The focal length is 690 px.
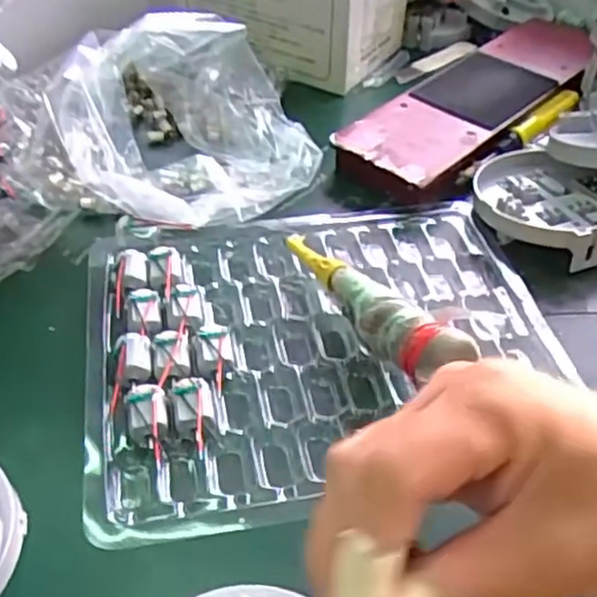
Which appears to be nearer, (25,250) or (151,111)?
(25,250)

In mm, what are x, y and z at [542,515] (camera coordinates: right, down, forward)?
(73, 65, 204)

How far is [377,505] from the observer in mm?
194

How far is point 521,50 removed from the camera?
603 mm

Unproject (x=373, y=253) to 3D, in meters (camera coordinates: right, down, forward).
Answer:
(0.048, -0.029, 0.440)

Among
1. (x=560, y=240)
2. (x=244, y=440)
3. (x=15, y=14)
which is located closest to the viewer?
(x=244, y=440)

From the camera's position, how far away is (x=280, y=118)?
1.705 feet

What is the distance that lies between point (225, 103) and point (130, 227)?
0.499 ft

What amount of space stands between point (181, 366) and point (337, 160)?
0.737ft

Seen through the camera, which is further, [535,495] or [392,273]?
[392,273]

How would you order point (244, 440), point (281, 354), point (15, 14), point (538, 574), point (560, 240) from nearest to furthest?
1. point (538, 574)
2. point (244, 440)
3. point (281, 354)
4. point (560, 240)
5. point (15, 14)

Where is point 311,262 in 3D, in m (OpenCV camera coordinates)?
(0.008, -0.021, 0.413)

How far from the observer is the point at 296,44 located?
59.0cm

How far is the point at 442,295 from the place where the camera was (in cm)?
41.8

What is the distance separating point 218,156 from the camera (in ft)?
1.676

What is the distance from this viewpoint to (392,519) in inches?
7.61

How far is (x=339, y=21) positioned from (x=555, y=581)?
0.486 meters

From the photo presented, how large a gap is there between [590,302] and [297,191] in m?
0.202

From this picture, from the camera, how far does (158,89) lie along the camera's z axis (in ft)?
1.826

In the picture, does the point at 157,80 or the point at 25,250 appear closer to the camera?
the point at 25,250

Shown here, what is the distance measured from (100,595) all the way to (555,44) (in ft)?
1.911

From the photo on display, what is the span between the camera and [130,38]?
0.482m

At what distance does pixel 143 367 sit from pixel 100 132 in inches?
6.80
